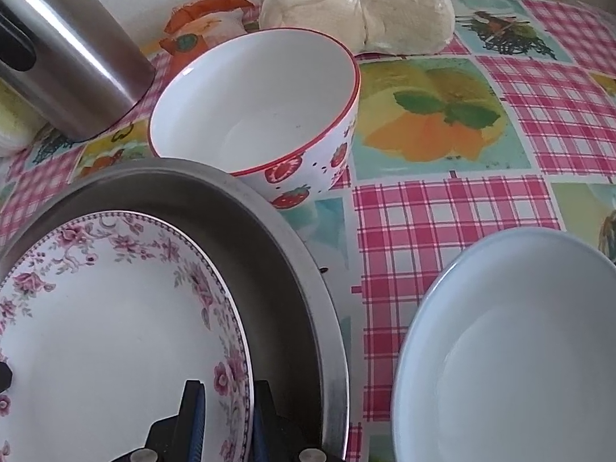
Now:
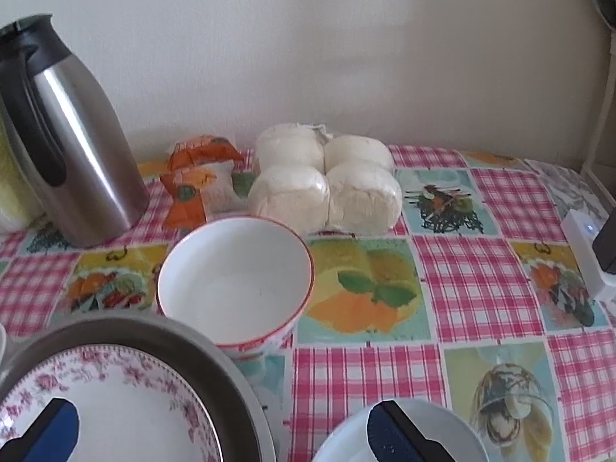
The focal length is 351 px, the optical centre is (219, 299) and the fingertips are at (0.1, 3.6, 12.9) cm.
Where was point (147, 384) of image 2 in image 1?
[143, 255]
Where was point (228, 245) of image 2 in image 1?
[240, 71]
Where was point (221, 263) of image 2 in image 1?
[236, 97]
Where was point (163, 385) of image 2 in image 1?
[161, 250]
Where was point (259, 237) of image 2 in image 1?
[279, 54]
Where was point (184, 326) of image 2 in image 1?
[181, 162]
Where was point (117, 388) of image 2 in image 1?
[110, 272]
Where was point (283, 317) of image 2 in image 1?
[324, 124]
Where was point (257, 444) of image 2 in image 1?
[305, 306]
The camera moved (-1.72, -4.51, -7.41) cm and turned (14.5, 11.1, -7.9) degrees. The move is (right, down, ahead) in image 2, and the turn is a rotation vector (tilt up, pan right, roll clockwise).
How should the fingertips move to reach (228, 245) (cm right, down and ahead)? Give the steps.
Match in image 1: (240, 71)
Lens distortion: too large to triangulate
Estimated depth ≈ 28.8 cm
Right of the camera = (x - centre x) * depth / focal length = (228 - 219) * 28.8 / 351 = 0.7 cm
Down from the camera = (y - centre y) * depth / focal length = (245 - 299) * 28.8 / 351 = -4.4 cm
From the fingertips = (right, down, depth) - fingertips = (0.7, -4.4, 28.8) - (0.1, 3.6, 12.9) = (0.6, -8.0, 15.9) cm
Would closing now pinch that exact spot? no
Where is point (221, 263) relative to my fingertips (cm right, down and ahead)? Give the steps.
Match in image 1: (236, 97)
Lens distortion: too large to triangulate
Estimated depth ≈ 30.0 cm
Right of the camera = (x - centre x) * depth / focal length = (221 - 219) * 30.0 / 351 = 0.2 cm
Down from the camera = (y - centre y) * depth / focal length = (263 - 299) * 30.0 / 351 = -3.1 cm
From the fingertips = (right, down, depth) - fingertips = (0.2, -3.1, 30.0) - (0.1, 3.6, 12.9) = (0.1, -6.7, 17.1) cm
Would closing now pinch that exact spot? no
